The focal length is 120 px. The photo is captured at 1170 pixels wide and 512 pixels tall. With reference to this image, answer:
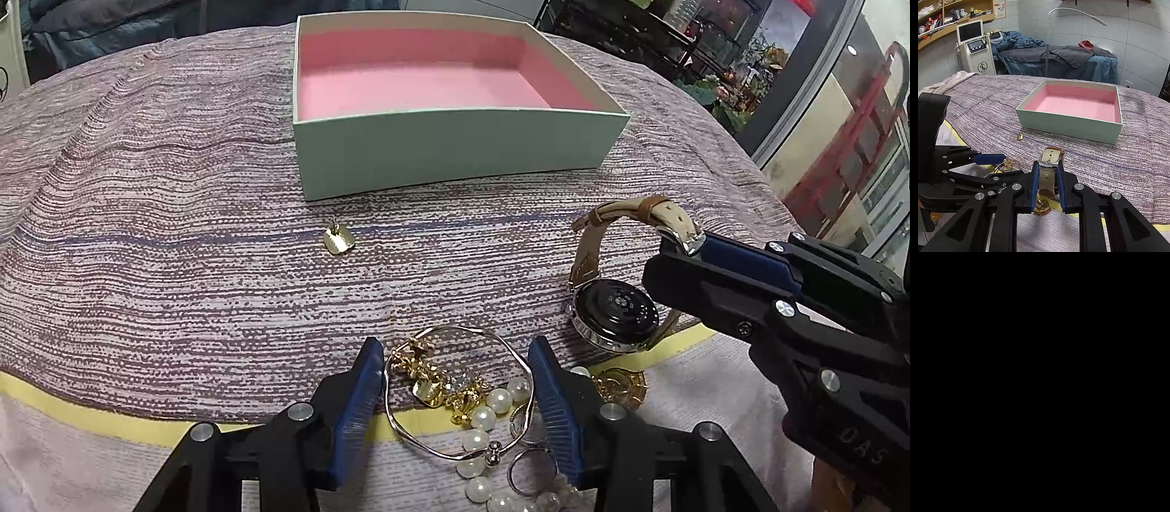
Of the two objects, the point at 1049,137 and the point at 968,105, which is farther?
the point at 968,105

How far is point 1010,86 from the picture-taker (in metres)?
0.441

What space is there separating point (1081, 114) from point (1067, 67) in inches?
25.07

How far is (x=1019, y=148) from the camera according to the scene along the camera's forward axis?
0.223 metres

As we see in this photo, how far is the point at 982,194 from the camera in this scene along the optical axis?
0.065m

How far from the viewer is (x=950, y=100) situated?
42.5cm

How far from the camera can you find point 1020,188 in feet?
0.242

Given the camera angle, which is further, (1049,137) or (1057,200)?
(1049,137)

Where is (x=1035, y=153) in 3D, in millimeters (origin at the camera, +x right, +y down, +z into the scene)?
(-15, 47, 208)

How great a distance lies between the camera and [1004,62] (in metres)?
1.480

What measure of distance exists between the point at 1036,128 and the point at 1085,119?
0.104 m

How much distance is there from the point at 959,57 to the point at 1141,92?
1760 mm

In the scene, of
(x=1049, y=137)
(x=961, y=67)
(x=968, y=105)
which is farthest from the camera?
(x=961, y=67)

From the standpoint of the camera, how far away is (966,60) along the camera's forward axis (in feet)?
3.447

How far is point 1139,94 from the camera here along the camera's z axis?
30.9 cm

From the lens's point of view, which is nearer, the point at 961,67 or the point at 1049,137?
the point at 1049,137

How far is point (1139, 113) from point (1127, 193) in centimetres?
20.7

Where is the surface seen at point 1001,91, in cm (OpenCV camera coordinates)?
(-15.7, -12.5, 41.6)

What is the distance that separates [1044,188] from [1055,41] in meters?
1.967

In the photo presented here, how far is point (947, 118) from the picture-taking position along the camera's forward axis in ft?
1.064

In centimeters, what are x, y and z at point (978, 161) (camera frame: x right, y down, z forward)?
(-10.2, 5.4, 16.5)

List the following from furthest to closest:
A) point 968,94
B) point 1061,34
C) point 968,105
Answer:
point 1061,34
point 968,94
point 968,105

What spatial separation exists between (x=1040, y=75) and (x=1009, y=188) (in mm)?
1087
